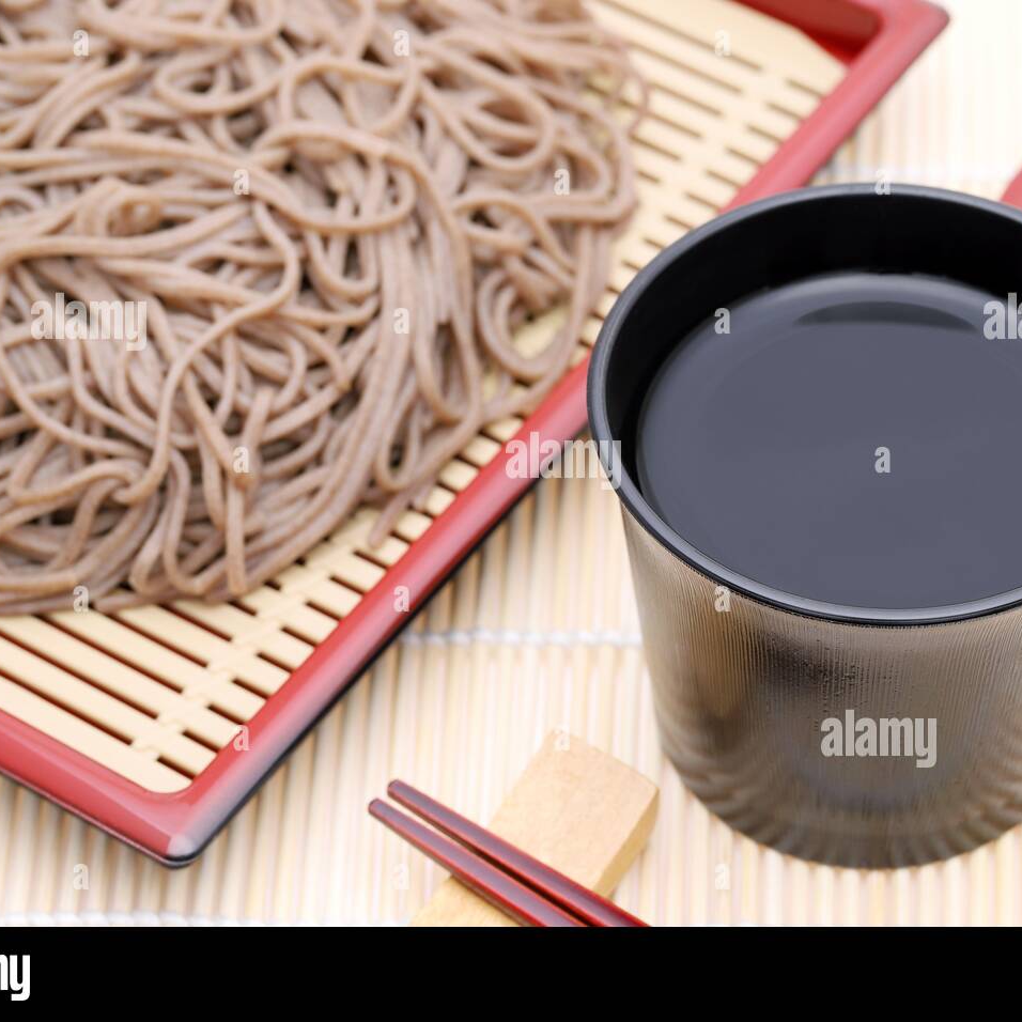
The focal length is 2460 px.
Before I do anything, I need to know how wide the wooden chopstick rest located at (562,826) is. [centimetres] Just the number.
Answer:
2.2
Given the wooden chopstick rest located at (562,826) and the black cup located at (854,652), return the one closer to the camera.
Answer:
black cup
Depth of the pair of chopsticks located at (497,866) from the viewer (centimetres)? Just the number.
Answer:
36.0
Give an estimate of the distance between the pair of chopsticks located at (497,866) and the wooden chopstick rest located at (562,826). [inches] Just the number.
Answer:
0.6
